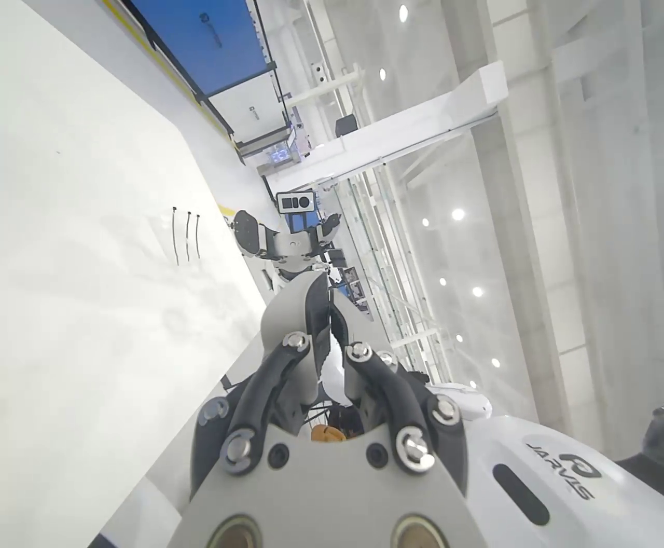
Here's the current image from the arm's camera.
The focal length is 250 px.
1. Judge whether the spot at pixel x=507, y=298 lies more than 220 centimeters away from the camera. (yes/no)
Yes.
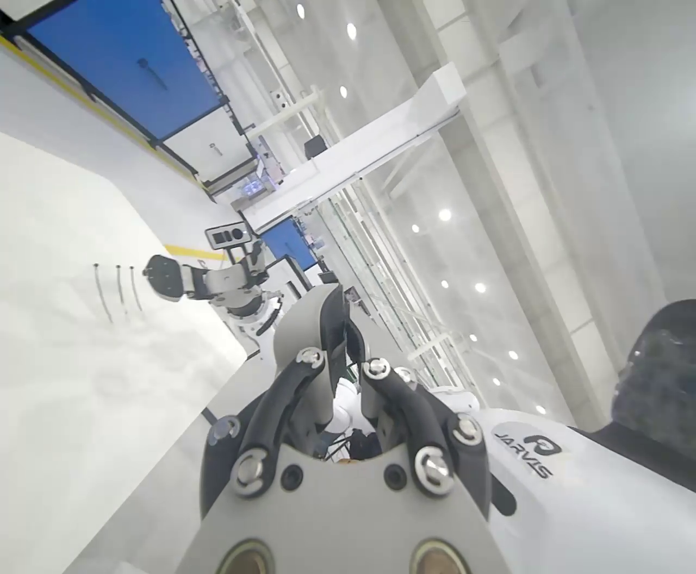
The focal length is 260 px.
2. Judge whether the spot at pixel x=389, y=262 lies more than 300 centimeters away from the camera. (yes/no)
Yes.
